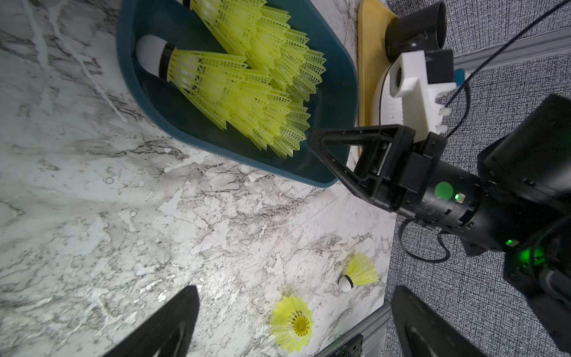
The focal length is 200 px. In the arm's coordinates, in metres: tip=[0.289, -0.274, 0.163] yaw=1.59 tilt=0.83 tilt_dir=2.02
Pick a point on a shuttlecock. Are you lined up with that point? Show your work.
Shuttlecock: at (359, 273)
Spot straight below the gripper: (185, 219)
Gap right in the image ≈ 0.301 m
Gap up in the image ≈ -0.171 m
Image right, in the arm's axes = (cos(yaw), sin(yaw)) = (cos(1.59), sin(1.59)) = (-0.019, 1.000)
Image up, in the arm's axes = (-sin(yaw), cos(yaw)) = (-1.000, -0.019)
Move = gap right × image right + gap up × image up = 0.301 × (-0.019, 1.000) + (-0.171) × (-1.000, -0.019) = (0.165, 0.304) m
New position = tip + move = (0.289, -0.274) + (0.165, 0.304) = (0.454, 0.030) m
Distance to move = √(0.165² + 0.304²) = 0.346 m
Lined up (within 0.02 m)? 0.346 ≥ 0.02, so no
